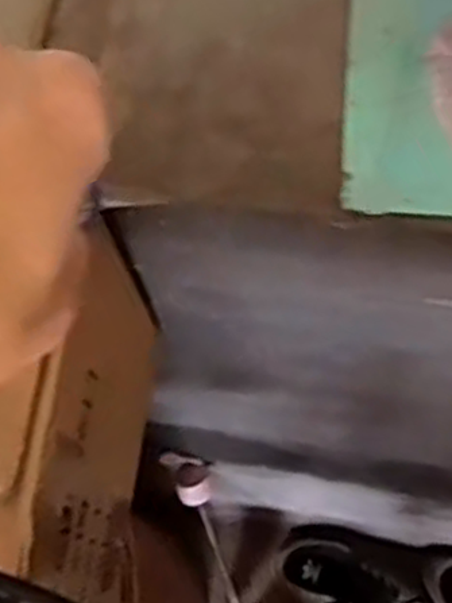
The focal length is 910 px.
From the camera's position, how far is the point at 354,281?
18.28 inches

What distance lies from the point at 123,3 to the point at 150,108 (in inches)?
2.43

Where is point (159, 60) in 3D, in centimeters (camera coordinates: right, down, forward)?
(-3.2, -11.5, 42.3)

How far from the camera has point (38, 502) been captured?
1.150 ft

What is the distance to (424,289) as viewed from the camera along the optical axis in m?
0.462

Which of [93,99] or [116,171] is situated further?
[116,171]

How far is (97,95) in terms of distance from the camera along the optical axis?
0.199 meters

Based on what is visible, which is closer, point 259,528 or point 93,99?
point 93,99

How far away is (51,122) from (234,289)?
31.2cm

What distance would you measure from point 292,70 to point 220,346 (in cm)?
23.8

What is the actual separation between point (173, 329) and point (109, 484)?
0.426 feet

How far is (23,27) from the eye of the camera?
402mm

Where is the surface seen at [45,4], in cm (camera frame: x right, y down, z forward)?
(-8.7, -14.3, 42.7)

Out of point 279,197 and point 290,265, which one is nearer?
point 279,197

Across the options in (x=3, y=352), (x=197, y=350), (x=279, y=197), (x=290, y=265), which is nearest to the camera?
(x=3, y=352)

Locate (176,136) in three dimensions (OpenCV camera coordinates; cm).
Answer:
(-2.3, -7.5, 41.1)

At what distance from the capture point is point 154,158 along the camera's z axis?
40.6cm

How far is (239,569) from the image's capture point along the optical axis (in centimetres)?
135.7

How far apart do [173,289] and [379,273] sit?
0.418 ft

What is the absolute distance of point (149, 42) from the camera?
427 millimetres

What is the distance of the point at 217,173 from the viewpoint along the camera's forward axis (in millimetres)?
405

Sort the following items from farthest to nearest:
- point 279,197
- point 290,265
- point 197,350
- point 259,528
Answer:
point 259,528 → point 197,350 → point 290,265 → point 279,197

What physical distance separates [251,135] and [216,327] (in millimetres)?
188
